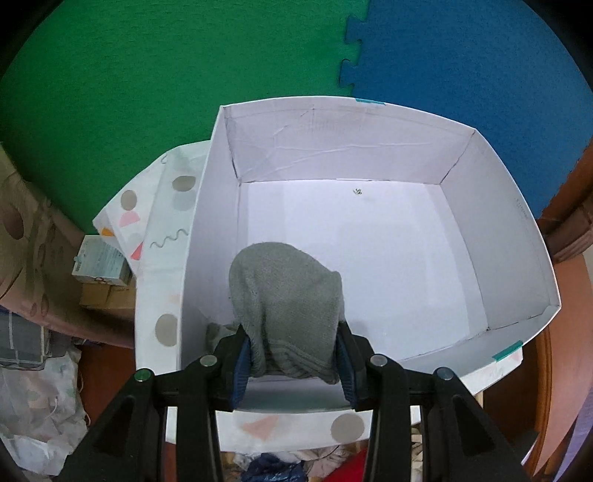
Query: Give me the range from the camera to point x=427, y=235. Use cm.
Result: It's roughly 23.3cm from the lens.
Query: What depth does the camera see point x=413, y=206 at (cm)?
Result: About 24.8cm.
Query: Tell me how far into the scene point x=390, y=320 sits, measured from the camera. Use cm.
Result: Point x=390, y=320 sits about 19.6cm away.
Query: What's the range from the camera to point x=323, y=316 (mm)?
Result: Roughly 101mm from the viewpoint.
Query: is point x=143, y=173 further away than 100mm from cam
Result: Yes.
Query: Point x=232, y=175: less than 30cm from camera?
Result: Yes.
